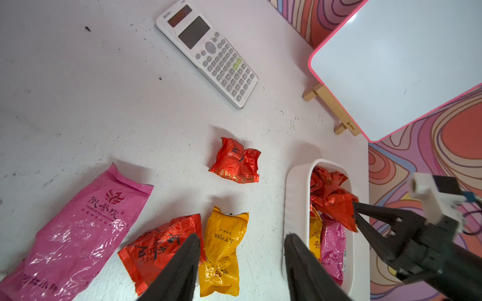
Q1. How far do I shift left or right to line up with the calculator? I need it in centimetres.
A1. left 5.3 centimetres

Q2. Quick one: fingertip distance to the red tea bag @ (235,166)? I need it in centimetres.
A2. 16.2 centimetres

Q3. How far forward along the approach axis does the calculator sit relative to the gripper's fingertips? I need it in centimetres.
A3. 24.7 centimetres

Q4. With respect to the gripper, is the pink sachet @ (76,242) located on the left or on the right?
A4. left

Q5. How far from the camera would you say the pink sachet @ (76,242) is? I need it in centimetres.
A5. 15.3 centimetres

